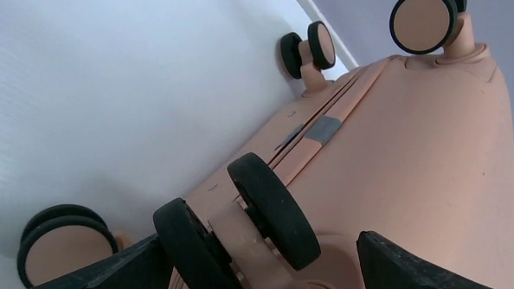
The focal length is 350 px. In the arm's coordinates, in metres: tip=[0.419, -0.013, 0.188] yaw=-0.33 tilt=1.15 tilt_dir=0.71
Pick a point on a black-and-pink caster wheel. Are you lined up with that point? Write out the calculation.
Black-and-pink caster wheel: at (251, 231)
Where the gripper would land, going straight down: (106, 209)
Gap right in the image ≈ -0.021 m, after correcting for the viewing angle (in raw pixels, the point is right of the landing spot)
Gap up in the image ≈ -0.001 m
Image right, in the arm's axes = (cos(yaw), sin(yaw)) = (cos(-0.33), sin(-0.33)) = (0.946, -0.324)
Image up, in the arm's axes = (-sin(yaw), cos(yaw)) = (0.324, 0.946)
Move = gap right · image right + gap up · image up = -0.021 · (0.946, -0.324) + (-0.001) · (0.324, 0.946) = (-0.020, 0.006) m
Goal = tip + move = (0.419, -0.013) + (-0.020, 0.006) = (0.399, -0.007) m
Length of the move = √((-0.020)² + 0.006²) = 0.021 m
Lined up (within 0.02 m)? 0.021 ≥ 0.02, so no
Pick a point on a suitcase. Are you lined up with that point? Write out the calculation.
Suitcase: at (433, 157)
Where the gripper would land, going straight down: (106, 209)
Gap right in the image ≈ 0.109 m
Gap up in the image ≈ 0.032 m
Image right, in the arm's axes = (cos(yaw), sin(yaw)) = (cos(-0.33), sin(-0.33)) = (0.946, -0.324)
Image up, in the arm's axes = (-sin(yaw), cos(yaw)) = (0.324, 0.946)
Move = gap right · image right + gap up · image up = 0.109 · (0.946, -0.324) + 0.032 · (0.324, 0.946) = (0.113, -0.005) m
Goal = tip + move = (0.419, -0.013) + (0.113, -0.005) = (0.532, -0.018) m
Length of the move = √(0.113² + (-0.005)²) = 0.113 m
Lined up (within 0.02 m)? 0.113 ≥ 0.02, so no
